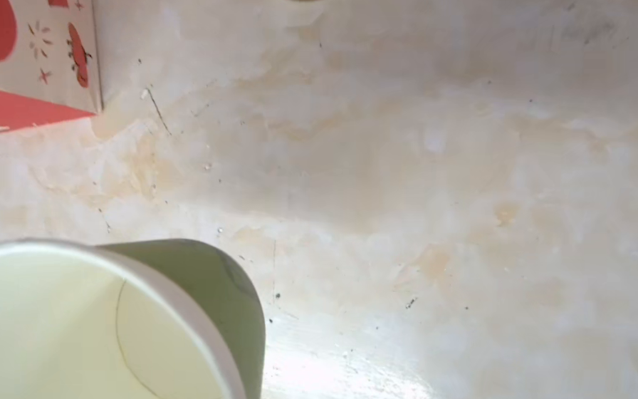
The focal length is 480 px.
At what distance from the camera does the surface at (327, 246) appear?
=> 0.31 meters
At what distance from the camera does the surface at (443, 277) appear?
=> 0.31 meters
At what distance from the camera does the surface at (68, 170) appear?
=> 0.32 meters
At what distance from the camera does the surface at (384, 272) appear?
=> 0.31 meters
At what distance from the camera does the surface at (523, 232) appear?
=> 0.30 meters
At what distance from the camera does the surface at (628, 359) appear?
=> 0.30 meters
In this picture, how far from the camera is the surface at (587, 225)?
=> 0.30 meters
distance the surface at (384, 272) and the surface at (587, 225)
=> 0.11 meters
